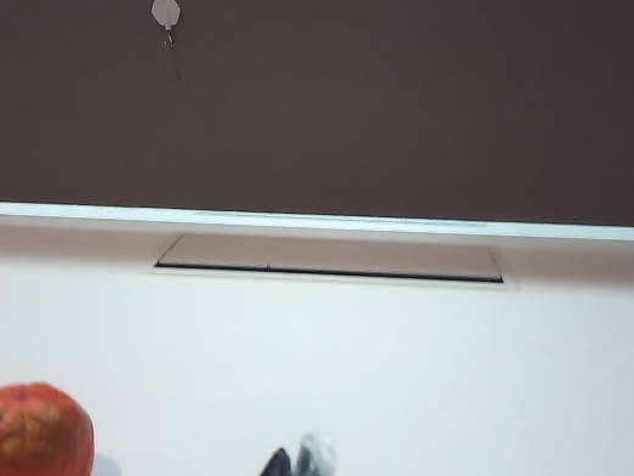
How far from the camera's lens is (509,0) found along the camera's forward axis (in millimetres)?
573

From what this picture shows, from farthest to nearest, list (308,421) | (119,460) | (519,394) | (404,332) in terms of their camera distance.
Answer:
(404,332) → (519,394) → (308,421) → (119,460)

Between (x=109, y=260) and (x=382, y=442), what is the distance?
393 mm

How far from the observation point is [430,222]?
0.683m

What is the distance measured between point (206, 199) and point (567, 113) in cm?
43.8

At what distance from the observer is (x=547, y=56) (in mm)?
589

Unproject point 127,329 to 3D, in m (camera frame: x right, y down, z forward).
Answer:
(-0.161, 0.078, 0.482)

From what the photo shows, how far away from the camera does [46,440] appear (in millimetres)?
275

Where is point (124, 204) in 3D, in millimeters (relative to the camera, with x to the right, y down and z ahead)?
(-242, -42, 711)

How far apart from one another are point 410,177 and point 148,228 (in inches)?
13.07

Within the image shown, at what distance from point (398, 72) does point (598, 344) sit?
34.9 cm

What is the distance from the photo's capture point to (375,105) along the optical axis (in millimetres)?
629

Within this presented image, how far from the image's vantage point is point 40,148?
27.30 inches

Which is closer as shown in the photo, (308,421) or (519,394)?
(308,421)

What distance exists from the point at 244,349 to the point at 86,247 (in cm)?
29.6

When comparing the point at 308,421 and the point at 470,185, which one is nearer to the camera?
the point at 308,421

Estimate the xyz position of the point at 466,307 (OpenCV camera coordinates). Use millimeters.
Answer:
(141, 66, 514)

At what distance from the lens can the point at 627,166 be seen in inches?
24.60

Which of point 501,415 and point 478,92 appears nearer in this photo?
point 501,415

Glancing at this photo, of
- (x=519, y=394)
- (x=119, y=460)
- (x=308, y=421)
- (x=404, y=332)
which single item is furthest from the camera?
(x=404, y=332)

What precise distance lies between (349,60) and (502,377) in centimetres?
37.7

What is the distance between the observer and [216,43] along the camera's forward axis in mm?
623

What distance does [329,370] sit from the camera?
42.4 cm
